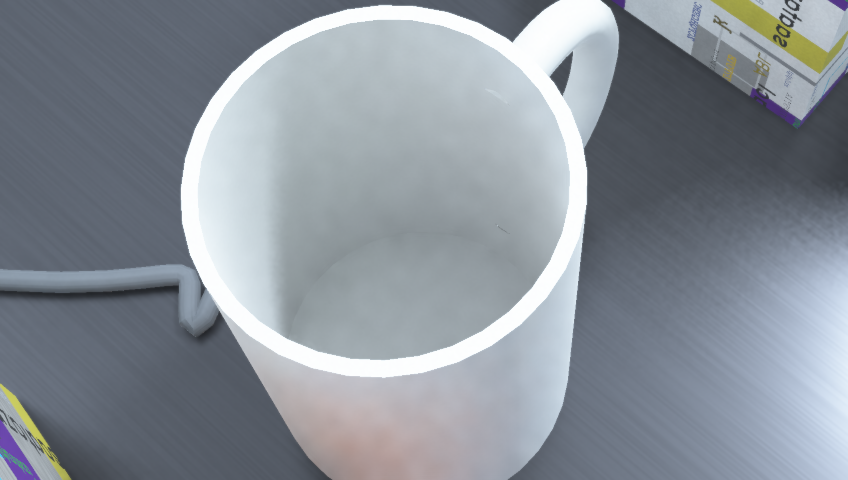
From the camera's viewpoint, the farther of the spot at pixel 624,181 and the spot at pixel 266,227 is the spot at pixel 624,181.
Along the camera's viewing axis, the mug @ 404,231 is 36.3 centimetres out.
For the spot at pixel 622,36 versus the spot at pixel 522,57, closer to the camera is the spot at pixel 522,57.
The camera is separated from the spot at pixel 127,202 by 37.7 centimetres.
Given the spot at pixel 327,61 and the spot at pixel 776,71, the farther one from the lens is the spot at pixel 776,71.
